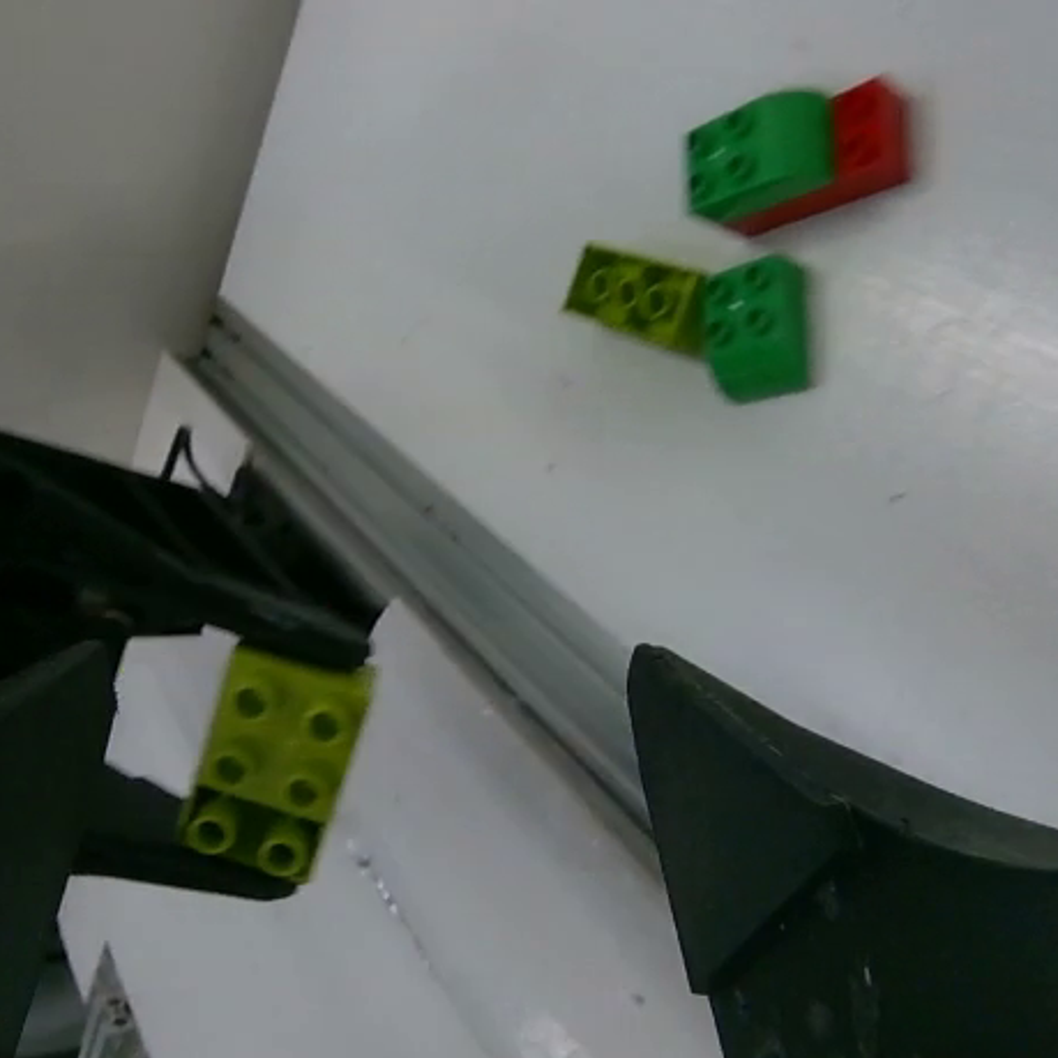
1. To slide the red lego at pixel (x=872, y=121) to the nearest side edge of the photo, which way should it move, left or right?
right
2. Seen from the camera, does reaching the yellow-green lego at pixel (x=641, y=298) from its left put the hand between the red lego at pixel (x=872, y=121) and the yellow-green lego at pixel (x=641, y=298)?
no
